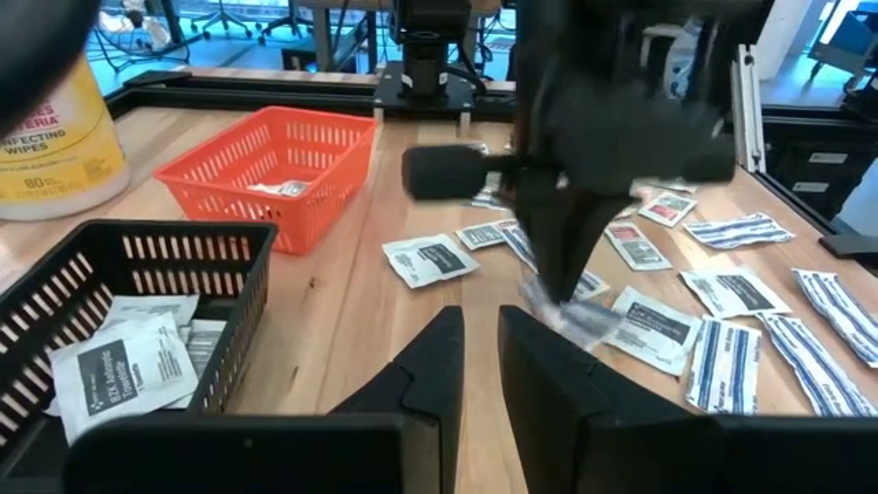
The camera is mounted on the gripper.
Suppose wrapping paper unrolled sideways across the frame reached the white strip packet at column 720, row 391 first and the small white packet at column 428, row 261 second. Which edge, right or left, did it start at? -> right
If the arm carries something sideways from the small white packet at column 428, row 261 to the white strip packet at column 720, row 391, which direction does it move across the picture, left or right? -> right
